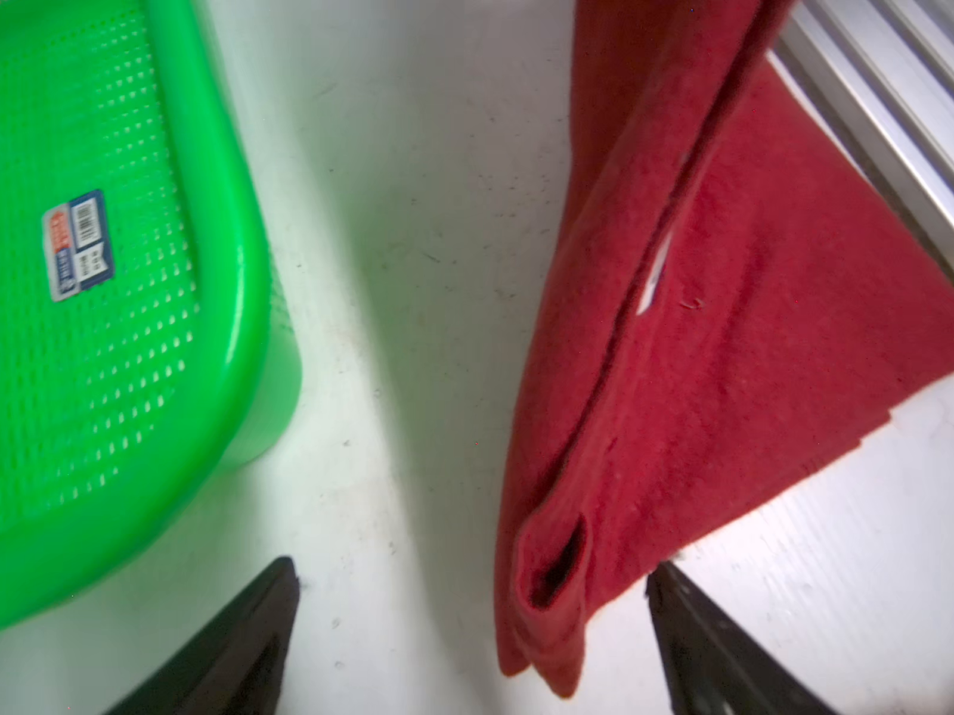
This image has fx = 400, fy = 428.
Current distance from fingertips to the label in metres? Return JSON.
Answer:
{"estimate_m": 0.26}
In the wrist camera's image, what's the vertical gap between the basket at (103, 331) and the gripper's pointing direction in metres? Return JSON. Positive means down.
Answer:
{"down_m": -0.01}
Sideways distance, fingertips to the basket in metres? Return JSON. Positive means right.
Answer:
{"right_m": -0.18}
